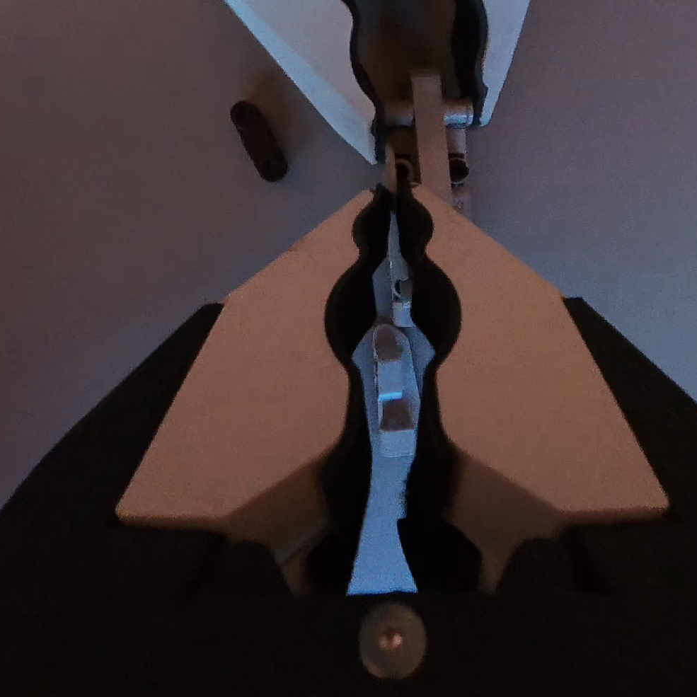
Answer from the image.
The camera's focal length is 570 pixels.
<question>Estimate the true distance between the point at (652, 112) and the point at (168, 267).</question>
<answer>15.2 centimeters</answer>
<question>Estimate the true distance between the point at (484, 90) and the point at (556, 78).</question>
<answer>3.6 centimeters</answer>
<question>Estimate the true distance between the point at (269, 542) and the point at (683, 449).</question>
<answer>5.2 centimeters</answer>
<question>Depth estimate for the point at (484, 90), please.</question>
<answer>13.4 centimeters</answer>
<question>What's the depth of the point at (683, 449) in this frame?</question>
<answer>7.1 centimeters</answer>
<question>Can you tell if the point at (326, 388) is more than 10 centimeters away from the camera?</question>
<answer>no</answer>
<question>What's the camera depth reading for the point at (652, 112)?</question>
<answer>15.5 centimeters</answer>
